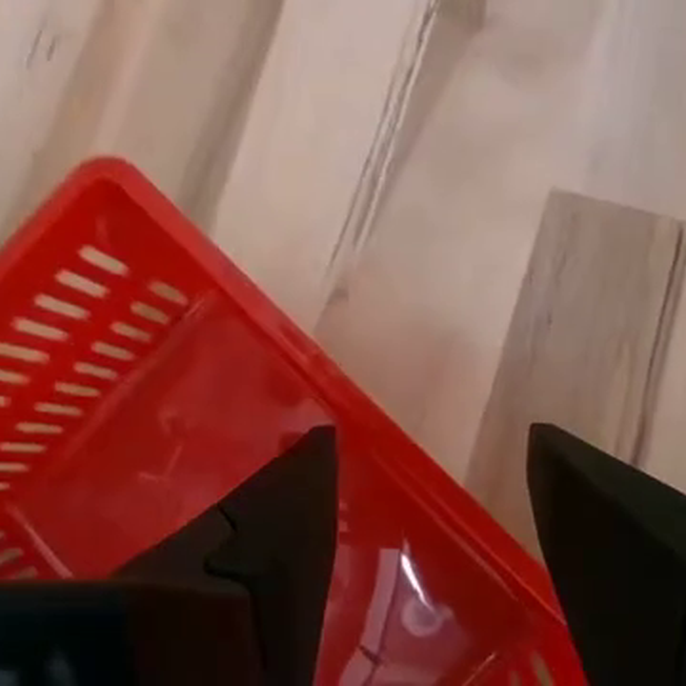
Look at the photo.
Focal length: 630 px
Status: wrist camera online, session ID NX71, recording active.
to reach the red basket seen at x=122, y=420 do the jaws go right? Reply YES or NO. NO
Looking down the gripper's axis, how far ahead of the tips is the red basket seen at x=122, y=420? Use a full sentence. The gripper's remaining advance to be level with the red basket seen at x=122, y=420 is 64 millimetres.
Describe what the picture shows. A red plastic basket with slotted sides sits on a pale wooden surface, with dark gripper fingers reaching in from the bottom of the view.
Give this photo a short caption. Red basket on a wooden surface
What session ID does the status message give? NX71
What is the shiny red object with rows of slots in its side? A plastic basket
